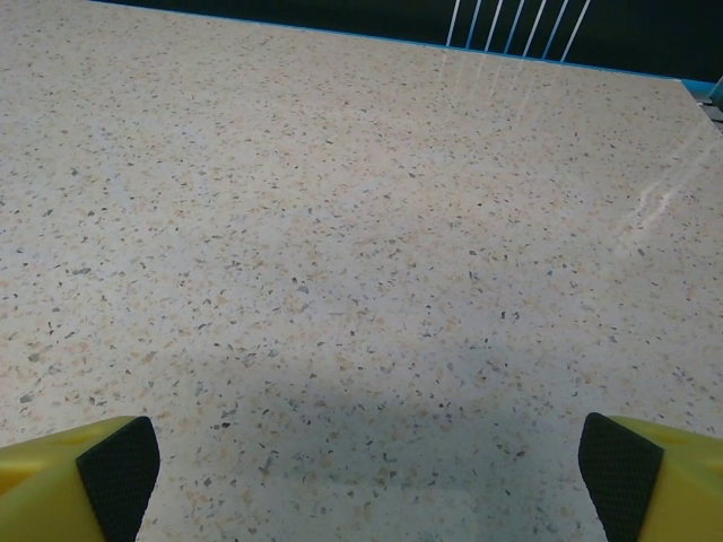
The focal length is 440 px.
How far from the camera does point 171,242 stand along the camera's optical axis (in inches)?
8.56

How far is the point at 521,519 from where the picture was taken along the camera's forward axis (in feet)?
0.51

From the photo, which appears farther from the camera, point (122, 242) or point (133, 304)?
point (122, 242)

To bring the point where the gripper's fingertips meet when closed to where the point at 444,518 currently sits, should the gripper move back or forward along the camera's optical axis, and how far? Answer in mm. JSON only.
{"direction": "forward", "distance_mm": 59}

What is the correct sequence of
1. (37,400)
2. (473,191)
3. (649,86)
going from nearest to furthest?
(37,400) → (473,191) → (649,86)

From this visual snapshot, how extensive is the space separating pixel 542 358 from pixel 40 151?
290 mm

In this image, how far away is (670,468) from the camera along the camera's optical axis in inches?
2.64

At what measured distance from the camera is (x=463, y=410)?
17.8 cm

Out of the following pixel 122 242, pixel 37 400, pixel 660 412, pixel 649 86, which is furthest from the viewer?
pixel 649 86

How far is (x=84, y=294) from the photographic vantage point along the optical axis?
0.636 ft

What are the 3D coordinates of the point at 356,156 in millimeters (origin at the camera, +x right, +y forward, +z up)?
(-4, 277, 75)

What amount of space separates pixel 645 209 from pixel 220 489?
11.08 inches

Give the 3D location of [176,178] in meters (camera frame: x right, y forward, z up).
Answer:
(-0.105, 0.247, 0.054)

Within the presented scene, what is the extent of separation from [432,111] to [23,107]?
10.50 inches

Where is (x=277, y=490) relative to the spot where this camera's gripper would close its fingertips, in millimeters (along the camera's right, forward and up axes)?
(-31, 59, -40)

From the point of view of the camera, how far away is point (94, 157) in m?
0.25

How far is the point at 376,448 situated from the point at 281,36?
13.56 inches

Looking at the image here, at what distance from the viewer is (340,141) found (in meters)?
0.28

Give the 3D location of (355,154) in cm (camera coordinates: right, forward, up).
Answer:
(-0.5, 27.8, 7.6)

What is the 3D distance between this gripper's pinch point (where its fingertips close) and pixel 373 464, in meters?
0.08

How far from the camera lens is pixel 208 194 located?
0.24 metres

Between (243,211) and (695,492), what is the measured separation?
216 mm

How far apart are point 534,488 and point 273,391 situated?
4.12 inches

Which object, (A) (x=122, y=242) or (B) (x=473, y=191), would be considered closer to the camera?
(A) (x=122, y=242)

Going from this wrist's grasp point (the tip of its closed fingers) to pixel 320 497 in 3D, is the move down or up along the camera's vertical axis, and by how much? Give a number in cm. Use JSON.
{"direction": "down", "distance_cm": 4.2}

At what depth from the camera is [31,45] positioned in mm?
321

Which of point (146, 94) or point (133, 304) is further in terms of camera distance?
point (146, 94)
